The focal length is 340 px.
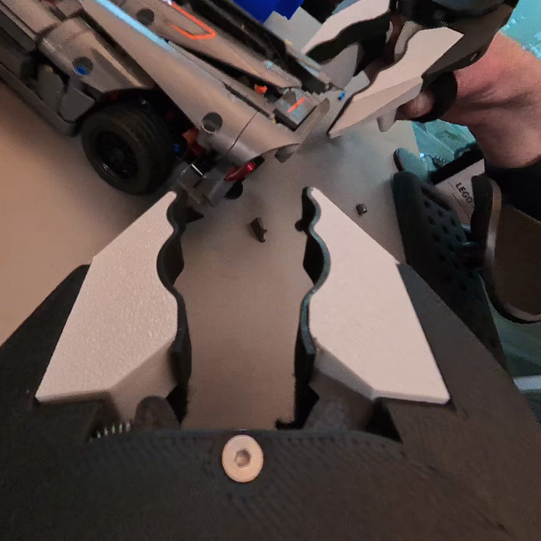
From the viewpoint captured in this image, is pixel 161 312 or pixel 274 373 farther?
pixel 274 373

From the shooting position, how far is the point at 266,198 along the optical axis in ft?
0.802

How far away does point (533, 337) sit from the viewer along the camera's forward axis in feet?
9.290

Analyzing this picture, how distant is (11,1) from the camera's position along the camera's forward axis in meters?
0.120

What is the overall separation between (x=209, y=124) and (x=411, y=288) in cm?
9.9

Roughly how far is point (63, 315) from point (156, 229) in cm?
3.7

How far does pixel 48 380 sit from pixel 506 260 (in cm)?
30.2

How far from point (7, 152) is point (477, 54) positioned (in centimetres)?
27.4

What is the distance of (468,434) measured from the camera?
0.063m

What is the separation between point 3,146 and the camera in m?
0.145

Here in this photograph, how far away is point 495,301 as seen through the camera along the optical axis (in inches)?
9.92

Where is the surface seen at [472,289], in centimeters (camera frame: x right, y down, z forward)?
(18.8, 1.3, 33.9)

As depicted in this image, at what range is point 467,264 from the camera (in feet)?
0.979

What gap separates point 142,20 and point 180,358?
0.490ft

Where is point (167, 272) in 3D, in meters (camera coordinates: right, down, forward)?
(-0.031, 0.000, 0.098)

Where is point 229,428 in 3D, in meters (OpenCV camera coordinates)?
(-0.021, 0.074, 0.172)

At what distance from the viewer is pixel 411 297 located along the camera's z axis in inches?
3.38

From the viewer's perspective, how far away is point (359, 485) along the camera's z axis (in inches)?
2.05

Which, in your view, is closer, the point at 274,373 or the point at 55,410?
the point at 55,410

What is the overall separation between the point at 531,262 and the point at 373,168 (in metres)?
0.162
